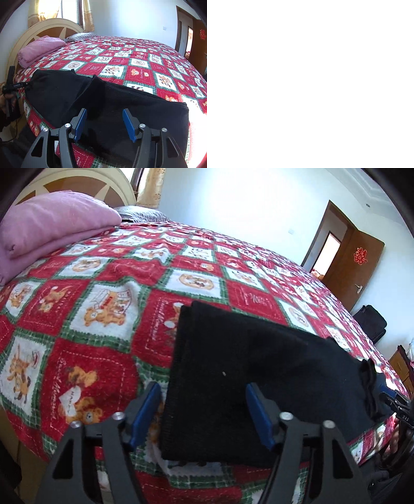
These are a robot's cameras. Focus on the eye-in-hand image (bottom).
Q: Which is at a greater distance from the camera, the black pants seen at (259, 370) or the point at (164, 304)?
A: the point at (164, 304)
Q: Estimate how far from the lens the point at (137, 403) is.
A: roughly 3.2 inches
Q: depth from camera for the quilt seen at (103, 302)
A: roughly 5.6 inches
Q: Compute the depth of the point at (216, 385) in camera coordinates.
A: roughly 4.2 inches
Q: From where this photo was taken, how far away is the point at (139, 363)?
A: roughly 4.6 inches
